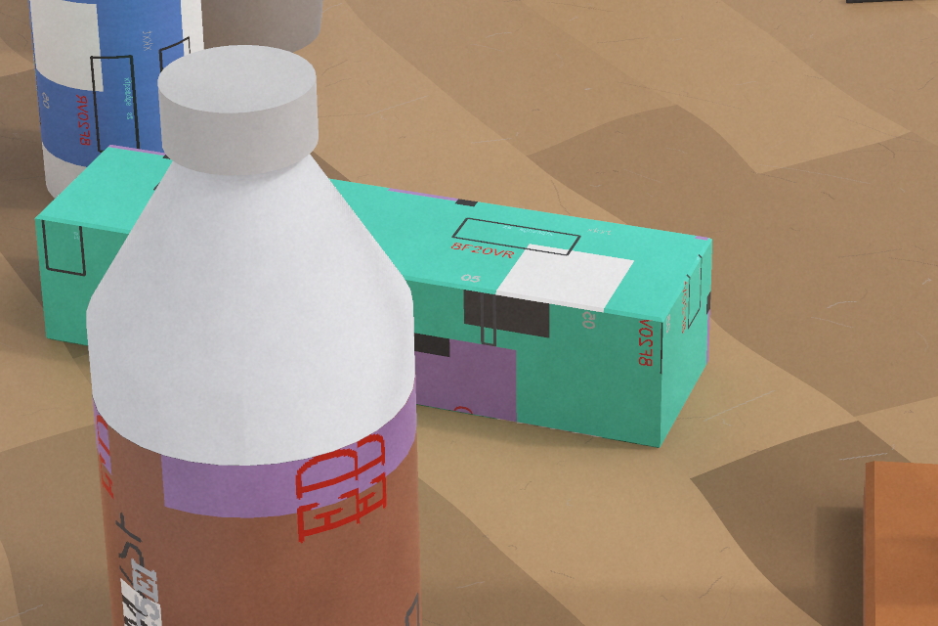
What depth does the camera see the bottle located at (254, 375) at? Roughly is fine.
558 millimeters
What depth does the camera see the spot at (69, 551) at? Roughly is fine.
715 millimeters
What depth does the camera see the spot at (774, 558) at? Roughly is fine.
709 millimeters
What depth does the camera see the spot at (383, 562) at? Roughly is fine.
593 millimeters
